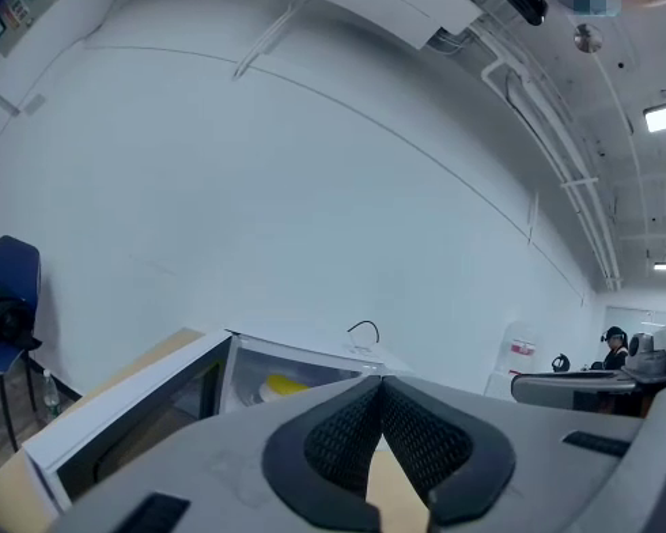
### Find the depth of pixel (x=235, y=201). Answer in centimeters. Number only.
83.3

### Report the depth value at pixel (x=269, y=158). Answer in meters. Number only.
0.869

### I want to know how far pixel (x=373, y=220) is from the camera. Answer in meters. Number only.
0.981

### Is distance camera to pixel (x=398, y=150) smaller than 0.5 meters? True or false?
false

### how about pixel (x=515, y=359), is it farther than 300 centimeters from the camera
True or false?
false

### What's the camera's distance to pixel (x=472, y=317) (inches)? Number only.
44.7

